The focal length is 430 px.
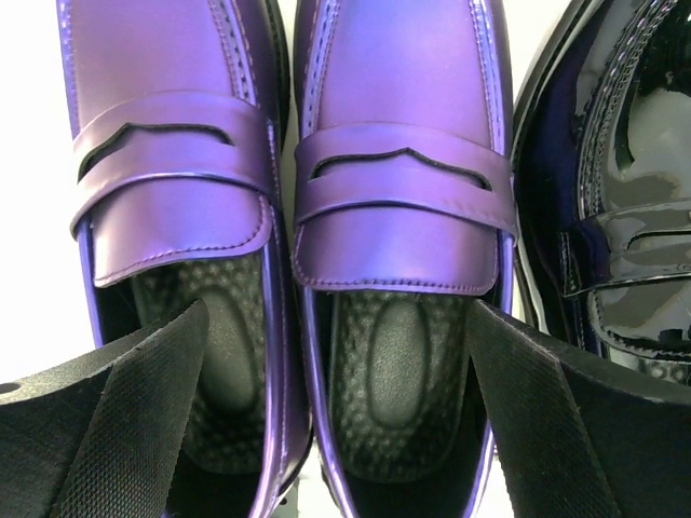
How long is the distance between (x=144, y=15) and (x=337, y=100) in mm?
72

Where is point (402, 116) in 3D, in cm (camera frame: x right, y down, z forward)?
(1.9, -5.0, 14.6)

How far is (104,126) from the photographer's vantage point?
139 millimetres

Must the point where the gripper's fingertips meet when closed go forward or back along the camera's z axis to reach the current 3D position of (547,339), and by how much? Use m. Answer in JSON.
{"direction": "back", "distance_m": 0.043}

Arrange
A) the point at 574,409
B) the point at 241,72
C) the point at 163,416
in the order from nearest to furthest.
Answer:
the point at 574,409, the point at 163,416, the point at 241,72

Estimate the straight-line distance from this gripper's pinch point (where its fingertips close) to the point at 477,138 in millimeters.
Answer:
80

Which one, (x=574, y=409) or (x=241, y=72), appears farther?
(x=241, y=72)

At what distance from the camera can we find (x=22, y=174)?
21.5 cm

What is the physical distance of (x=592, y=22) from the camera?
6.65 inches

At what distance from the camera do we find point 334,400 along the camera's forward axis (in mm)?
211

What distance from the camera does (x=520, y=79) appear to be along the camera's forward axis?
0.657 feet

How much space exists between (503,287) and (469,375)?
0.065m

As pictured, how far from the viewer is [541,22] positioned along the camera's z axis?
0.641ft

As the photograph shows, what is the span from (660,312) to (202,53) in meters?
0.181

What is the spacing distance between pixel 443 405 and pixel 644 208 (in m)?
0.123

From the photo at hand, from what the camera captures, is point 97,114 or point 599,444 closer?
point 599,444

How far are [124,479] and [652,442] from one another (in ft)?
0.331

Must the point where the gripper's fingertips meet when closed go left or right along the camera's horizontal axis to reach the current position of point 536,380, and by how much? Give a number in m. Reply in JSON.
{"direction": "right", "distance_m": 0.048}

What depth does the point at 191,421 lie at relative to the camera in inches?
8.37

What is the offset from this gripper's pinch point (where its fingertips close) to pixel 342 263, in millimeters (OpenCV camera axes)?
(2, -17, -14)

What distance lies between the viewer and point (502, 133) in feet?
0.512

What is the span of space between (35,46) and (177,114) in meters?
0.127

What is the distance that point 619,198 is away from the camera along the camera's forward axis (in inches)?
6.30

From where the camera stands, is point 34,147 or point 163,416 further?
point 34,147

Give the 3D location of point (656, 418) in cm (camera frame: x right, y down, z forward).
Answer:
(4.5, 2.3, 6.1)

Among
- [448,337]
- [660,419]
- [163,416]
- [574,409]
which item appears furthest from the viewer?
[448,337]

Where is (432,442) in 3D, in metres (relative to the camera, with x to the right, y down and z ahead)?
(0.043, 0.092, 0.214)
